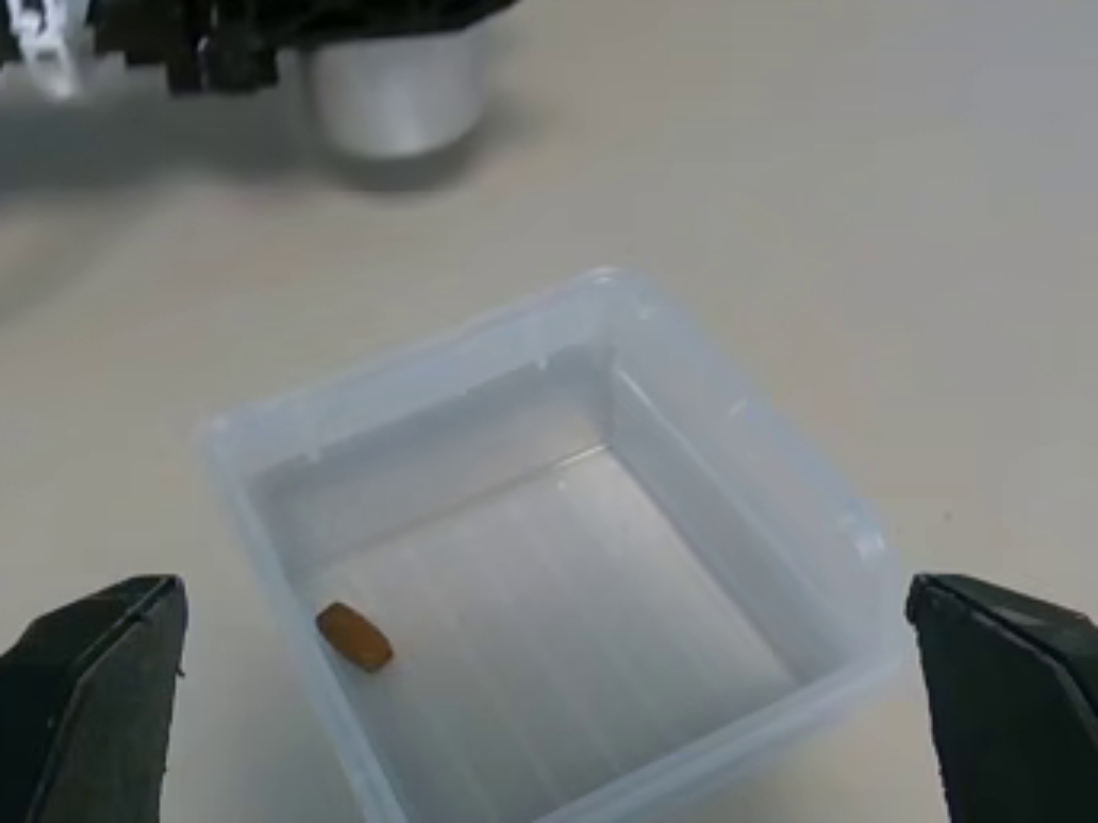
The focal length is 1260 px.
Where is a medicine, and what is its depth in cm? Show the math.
Position in the image: (362, 633)
Edge pixels: (324, 610), (383, 668)
Size in pixels = √((383 − 324)² + (668 − 610)²) = 83 px
Actual size ≈ 2.0 cm
Distance = focal length × actual size ÷ size in pixels = 1260 × 2.0 ÷ 83 = 30.4 cm
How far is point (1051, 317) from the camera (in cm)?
34.5
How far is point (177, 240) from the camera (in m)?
0.414
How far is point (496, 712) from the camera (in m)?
0.285
